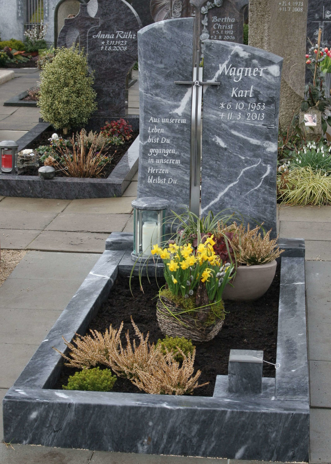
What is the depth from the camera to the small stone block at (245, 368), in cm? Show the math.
Edges: (245, 349), (245, 394)
Actual span across the line of sight ≈ 25.5 cm
Span in pixels = 394 - 349 = 45 px
Focal length ≈ 630 px
Distance = focal length · actual span / span in pixels = 630 · 25.5 / 45 = 357.0 cm
